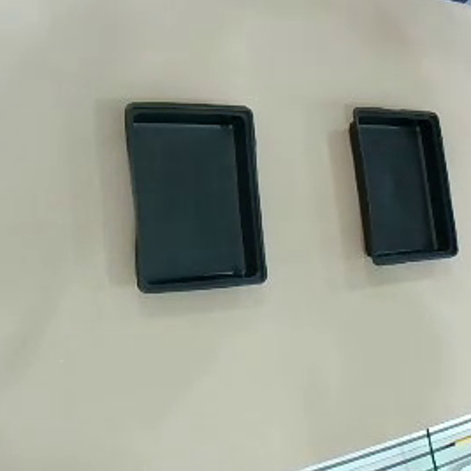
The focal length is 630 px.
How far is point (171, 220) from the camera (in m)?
0.641
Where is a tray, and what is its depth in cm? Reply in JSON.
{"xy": [194, 178], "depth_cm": 65.3}
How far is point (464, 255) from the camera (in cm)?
83.6
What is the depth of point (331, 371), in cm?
73.1
